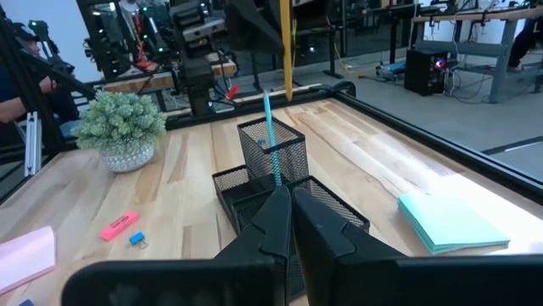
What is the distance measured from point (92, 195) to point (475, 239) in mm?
539

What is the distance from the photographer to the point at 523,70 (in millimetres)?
2883

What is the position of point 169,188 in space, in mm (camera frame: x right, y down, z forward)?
(-165, 61, 450)

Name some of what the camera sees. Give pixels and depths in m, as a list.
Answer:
- teal pen (269,121): 0.375 m

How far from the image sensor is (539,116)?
237.8 centimetres

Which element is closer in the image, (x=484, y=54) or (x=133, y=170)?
(x=133, y=170)

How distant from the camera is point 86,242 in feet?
1.16

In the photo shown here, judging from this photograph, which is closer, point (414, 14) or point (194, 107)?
point (194, 107)

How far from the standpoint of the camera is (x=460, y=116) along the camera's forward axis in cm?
257.6

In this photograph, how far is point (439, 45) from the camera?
3186 mm

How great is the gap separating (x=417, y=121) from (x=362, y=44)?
3054 millimetres

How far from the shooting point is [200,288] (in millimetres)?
35

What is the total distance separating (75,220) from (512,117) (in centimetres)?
319.5

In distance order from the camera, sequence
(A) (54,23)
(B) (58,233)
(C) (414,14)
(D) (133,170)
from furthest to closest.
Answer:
(C) (414,14) > (A) (54,23) > (D) (133,170) > (B) (58,233)

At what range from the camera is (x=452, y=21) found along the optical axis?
3.29 meters

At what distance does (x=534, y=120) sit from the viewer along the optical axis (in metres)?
2.32

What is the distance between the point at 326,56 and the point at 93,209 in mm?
5155

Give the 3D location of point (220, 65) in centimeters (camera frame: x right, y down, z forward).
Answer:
(-29.6, -50.0, 163.4)
